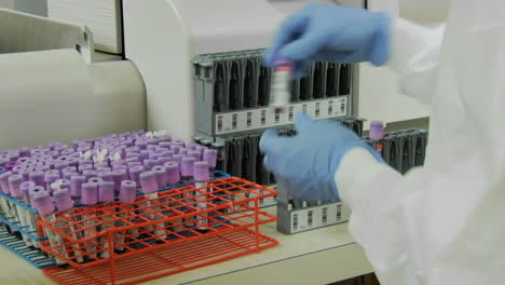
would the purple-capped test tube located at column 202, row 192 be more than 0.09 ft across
No.
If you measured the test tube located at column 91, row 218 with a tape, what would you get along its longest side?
Approximately 0.3 ft.
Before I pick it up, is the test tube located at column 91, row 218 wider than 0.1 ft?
No.
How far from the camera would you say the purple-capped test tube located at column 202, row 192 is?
Approximately 4.4 ft.
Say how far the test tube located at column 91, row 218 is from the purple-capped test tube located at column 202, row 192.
Approximately 0.5 ft.
